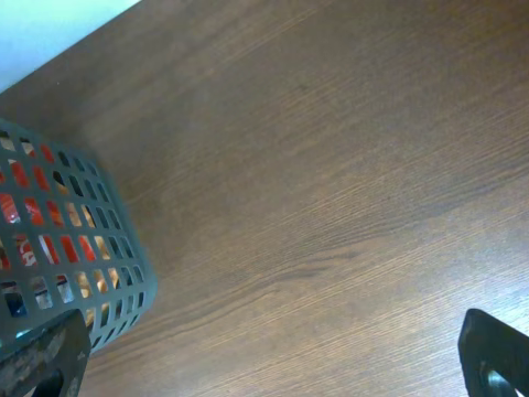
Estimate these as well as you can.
Measured only along the gripper's pointing direction, how far away from the fingertips is the basket at (36, 253)? [millimeters] Number only.

155

Looking at the gripper, is the basket at (36, 253) off to its left or its right?

left

